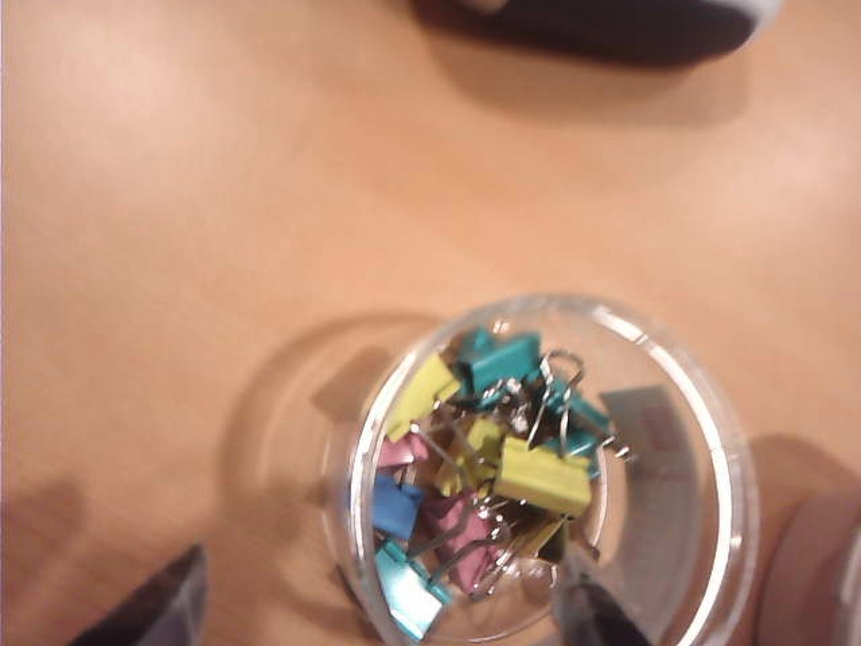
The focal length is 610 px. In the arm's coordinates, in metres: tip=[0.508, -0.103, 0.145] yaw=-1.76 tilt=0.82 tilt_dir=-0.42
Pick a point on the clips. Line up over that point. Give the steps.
Clips: pixel (538, 474)
Going straight down, the gripper lands at: (352, 549)
Offset right in the image ≈ 0.052 m
Offset up in the image ≈ 0.019 m
Image right, in the arm's axes = (cos(yaw), sin(yaw)) = (cos(-1.76), sin(-1.76)) = (-0.188, -0.982)
Image up, in the arm's axes = (-sin(yaw), cos(yaw)) = (0.982, -0.188)
Move = offset right * image right + offset up * image up = 0.052 * (-0.188, -0.982) + 0.019 * (0.982, -0.188) = (0.009, -0.055) m
Goal = tip + move = (0.508, -0.103) + (0.009, -0.055) = (0.517, -0.158) m
Distance to move = sqrt(0.009^2 + (-0.055)^2) = 0.056 m
Lined up to begin with (within 0.02 m)? 0.056 >= 0.02, so no
